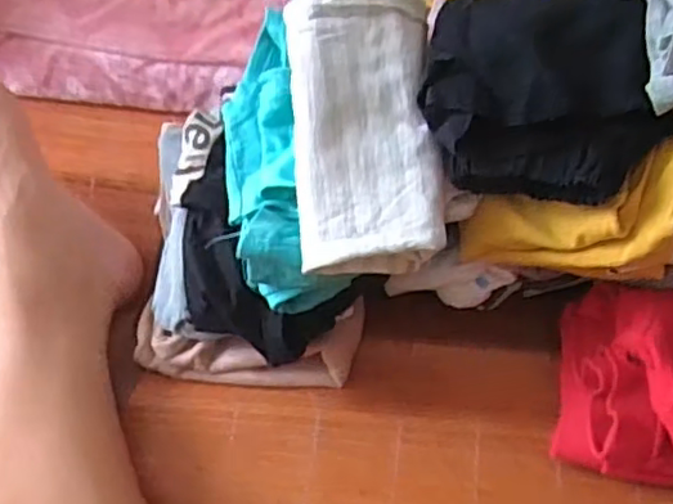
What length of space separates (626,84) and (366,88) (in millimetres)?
163

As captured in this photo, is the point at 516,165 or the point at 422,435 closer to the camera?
the point at 516,165

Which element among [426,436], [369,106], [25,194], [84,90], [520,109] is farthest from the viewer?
[84,90]

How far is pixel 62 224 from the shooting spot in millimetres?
601

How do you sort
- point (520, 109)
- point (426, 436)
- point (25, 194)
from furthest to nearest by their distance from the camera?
point (25, 194) > point (426, 436) > point (520, 109)

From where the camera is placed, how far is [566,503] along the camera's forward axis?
495 millimetres

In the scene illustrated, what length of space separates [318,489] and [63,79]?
0.493 metres

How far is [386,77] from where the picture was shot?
19.20 inches

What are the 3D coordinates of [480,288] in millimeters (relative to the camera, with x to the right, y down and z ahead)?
(109, 28, 545)

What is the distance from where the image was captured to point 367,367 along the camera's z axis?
578 millimetres

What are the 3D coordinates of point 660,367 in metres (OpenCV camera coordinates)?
(0.218, 0.077, 0.465)

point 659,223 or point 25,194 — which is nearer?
point 659,223

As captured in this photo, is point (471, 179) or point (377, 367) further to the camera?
point (377, 367)

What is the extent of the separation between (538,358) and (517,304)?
47 mm

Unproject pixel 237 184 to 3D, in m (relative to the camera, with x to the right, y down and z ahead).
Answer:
(-0.068, -0.047, 0.545)

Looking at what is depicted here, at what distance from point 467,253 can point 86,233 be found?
0.303m

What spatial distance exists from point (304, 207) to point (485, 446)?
220 mm

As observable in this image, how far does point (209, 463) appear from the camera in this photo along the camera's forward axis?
527mm

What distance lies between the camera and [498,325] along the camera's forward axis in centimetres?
58.5

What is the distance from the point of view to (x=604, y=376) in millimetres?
495

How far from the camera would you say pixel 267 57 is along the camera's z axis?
1.861 feet

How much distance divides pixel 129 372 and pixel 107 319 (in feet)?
0.149

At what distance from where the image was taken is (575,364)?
0.529 m
